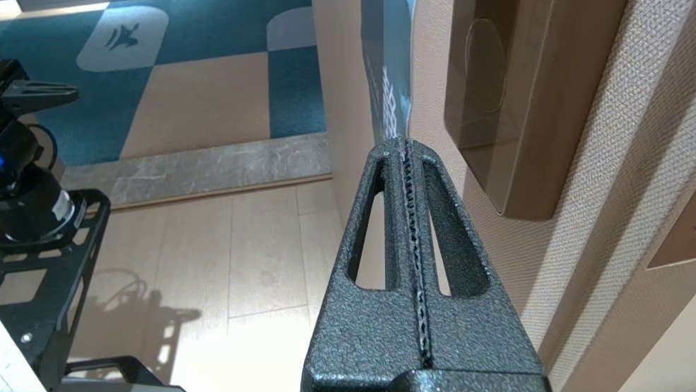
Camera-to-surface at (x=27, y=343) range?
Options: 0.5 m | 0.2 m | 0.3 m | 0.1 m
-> 0.5 m
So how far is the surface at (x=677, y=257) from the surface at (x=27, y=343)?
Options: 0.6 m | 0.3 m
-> 0.6 m
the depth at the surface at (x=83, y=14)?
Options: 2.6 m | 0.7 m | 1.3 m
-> 2.6 m
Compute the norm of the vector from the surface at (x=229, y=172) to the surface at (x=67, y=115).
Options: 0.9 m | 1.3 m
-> 0.9 m
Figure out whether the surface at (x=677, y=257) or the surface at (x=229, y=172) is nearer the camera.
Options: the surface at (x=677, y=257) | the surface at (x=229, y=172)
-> the surface at (x=677, y=257)
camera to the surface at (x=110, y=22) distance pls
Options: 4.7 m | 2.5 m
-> 2.5 m
